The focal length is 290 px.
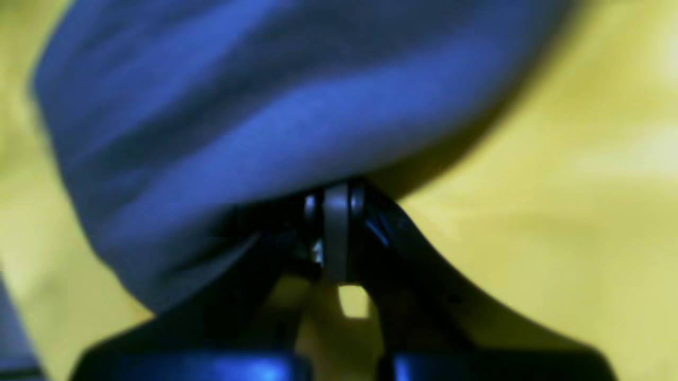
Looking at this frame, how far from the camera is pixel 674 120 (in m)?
0.091

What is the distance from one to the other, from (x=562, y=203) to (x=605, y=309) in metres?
0.034

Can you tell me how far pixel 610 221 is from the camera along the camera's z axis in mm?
91

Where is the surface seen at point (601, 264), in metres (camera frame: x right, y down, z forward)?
(0.082, 0.023, 0.090)

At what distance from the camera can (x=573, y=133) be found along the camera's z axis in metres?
0.099

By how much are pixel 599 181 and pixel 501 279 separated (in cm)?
4.5

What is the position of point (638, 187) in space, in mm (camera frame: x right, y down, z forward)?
(95, -1, 91)

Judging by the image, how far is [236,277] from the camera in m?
0.063

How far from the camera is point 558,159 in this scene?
0.323ft

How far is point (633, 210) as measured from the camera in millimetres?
90

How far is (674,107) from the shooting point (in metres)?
0.091

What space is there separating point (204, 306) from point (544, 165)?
4.33 inches

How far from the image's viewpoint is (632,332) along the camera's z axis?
8.6 centimetres

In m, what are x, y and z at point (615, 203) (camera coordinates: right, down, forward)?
(0.088, 0.004, 0.092)

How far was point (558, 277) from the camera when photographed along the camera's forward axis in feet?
0.302
